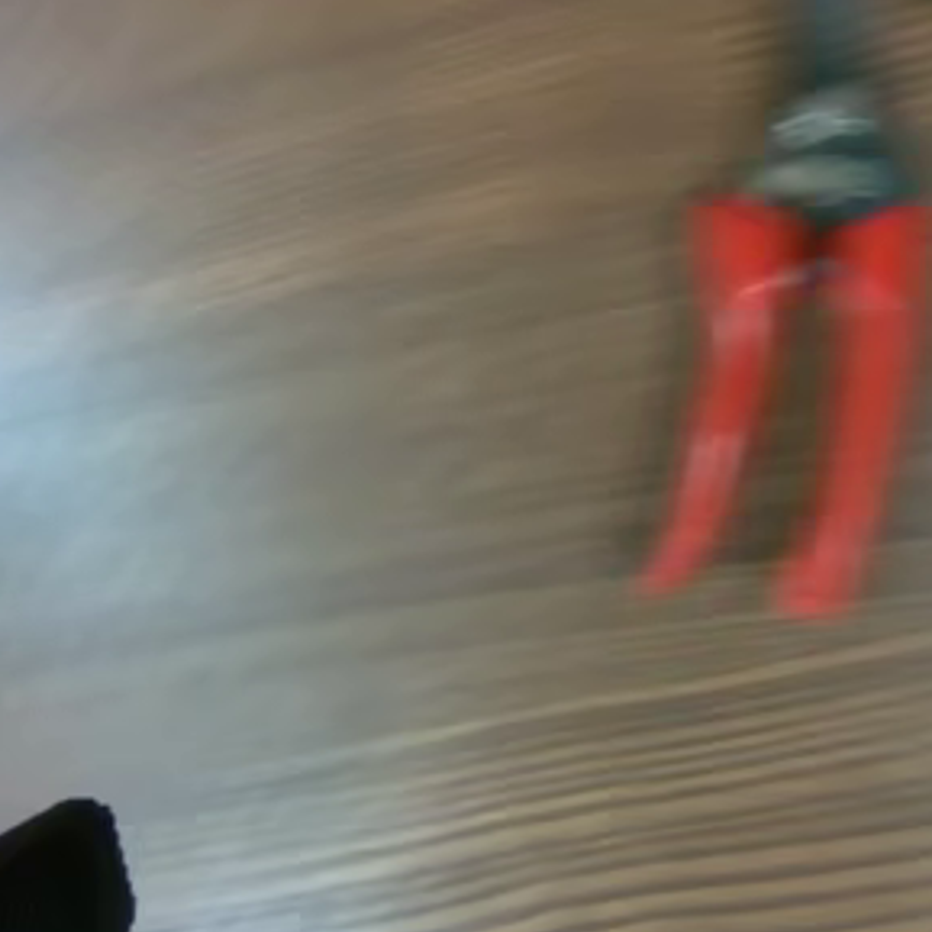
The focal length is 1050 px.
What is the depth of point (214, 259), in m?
0.261
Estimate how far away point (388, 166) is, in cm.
25.5
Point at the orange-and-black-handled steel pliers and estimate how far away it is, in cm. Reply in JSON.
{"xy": [820, 230], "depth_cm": 24.2}
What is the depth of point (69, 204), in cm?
26.2
